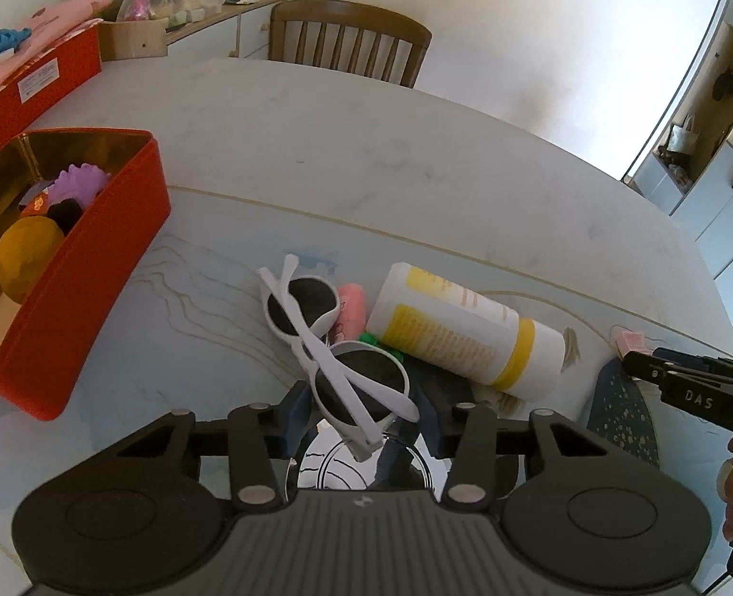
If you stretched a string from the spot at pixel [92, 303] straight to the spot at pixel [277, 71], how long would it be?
About 39.4 centimetres, straight-line.
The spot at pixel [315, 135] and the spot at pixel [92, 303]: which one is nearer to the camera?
The spot at pixel [92, 303] is closest.
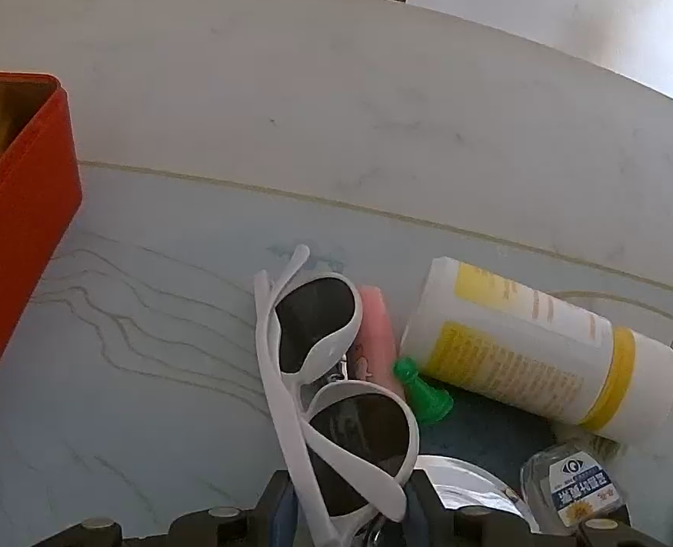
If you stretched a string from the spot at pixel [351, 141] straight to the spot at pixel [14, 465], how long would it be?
About 24.0 centimetres, straight-line.
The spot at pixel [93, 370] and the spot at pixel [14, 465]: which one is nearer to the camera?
The spot at pixel [14, 465] is closest.
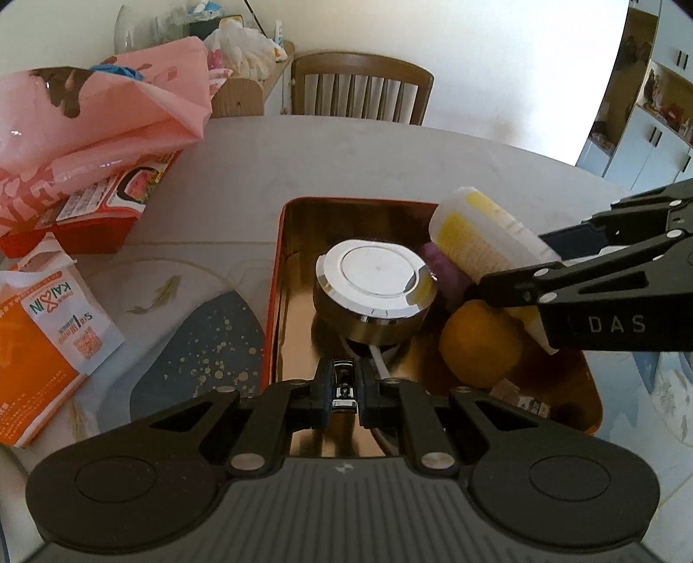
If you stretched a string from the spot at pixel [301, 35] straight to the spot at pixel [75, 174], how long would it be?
About 99.9 centimetres, straight-line.
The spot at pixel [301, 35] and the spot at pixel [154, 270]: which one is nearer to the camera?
The spot at pixel [154, 270] is closest.
